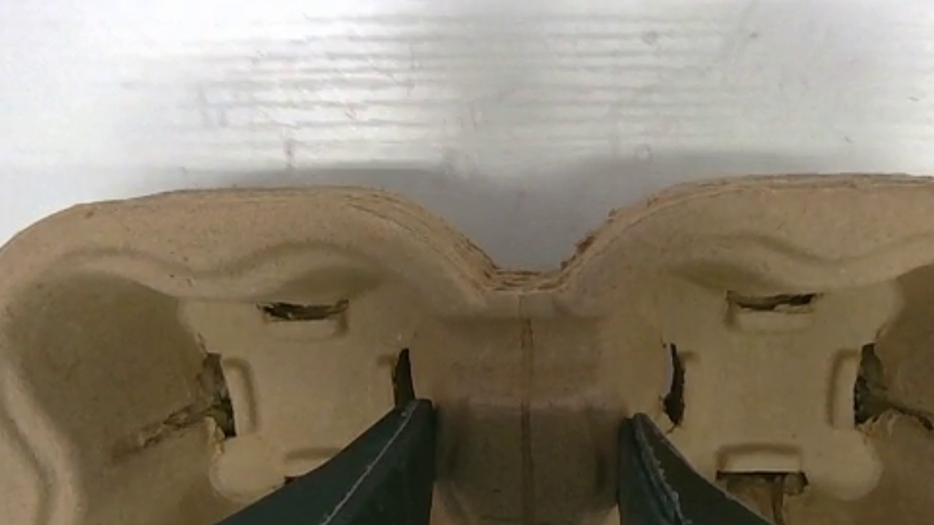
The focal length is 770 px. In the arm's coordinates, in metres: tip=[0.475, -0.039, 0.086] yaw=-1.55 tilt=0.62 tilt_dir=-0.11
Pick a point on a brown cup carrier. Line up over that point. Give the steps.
Brown cup carrier: at (888, 359)
Where the gripper would land: (524, 425)
Gap right in the image ≈ 0.082 m
Gap up in the image ≈ 0.007 m
Image right, in the arm's axes = (cos(yaw), sin(yaw)) = (cos(-1.55), sin(-1.55)) = (0.021, -1.000)
Image up, in the arm's axes = (-sin(yaw), cos(yaw)) = (1.000, 0.021)
Move = gap right * image right + gap up * image up = 0.082 * (0.021, -1.000) + 0.007 * (1.000, 0.021) = (0.009, -0.082) m
Goal = tip + move = (0.475, -0.039) + (0.009, -0.082) = (0.484, -0.121) m
Distance to move = sqrt(0.009^2 + (-0.082)^2) = 0.082 m
Lined up before moving (within 0.02 m)? 0.082 >= 0.02, so no
